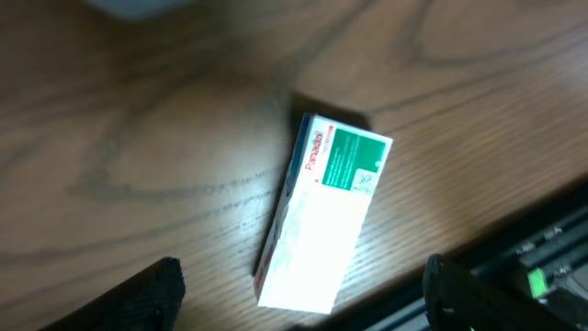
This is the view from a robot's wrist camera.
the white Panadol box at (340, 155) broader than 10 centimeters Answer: no
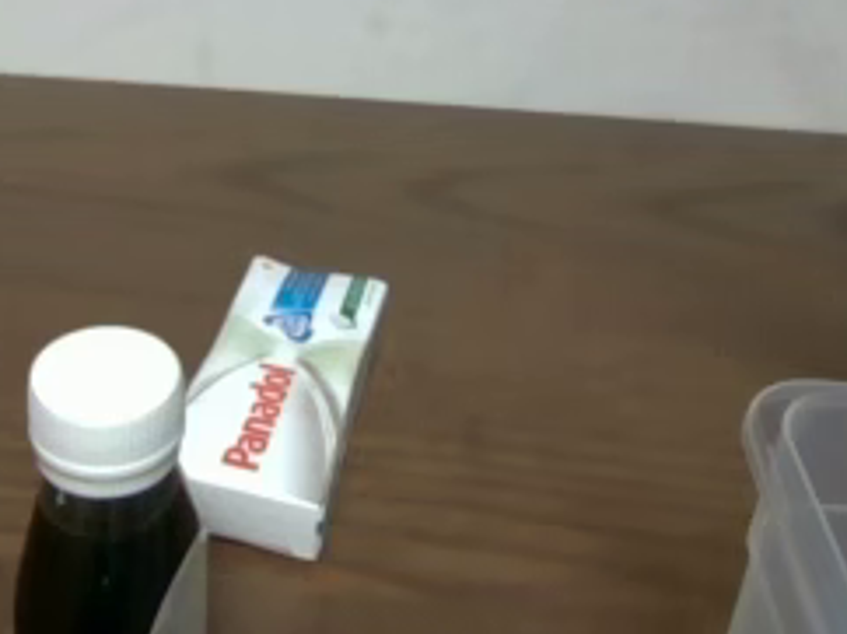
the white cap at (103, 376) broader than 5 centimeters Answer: no
